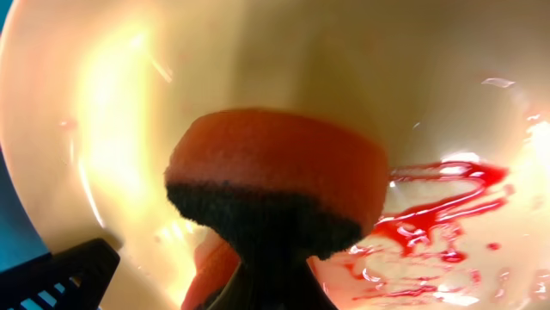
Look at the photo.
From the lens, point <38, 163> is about 4.0 in away.
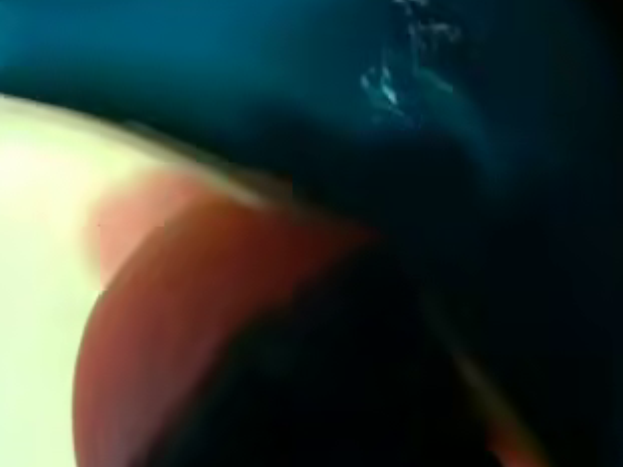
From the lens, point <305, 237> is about 3.7 in away.
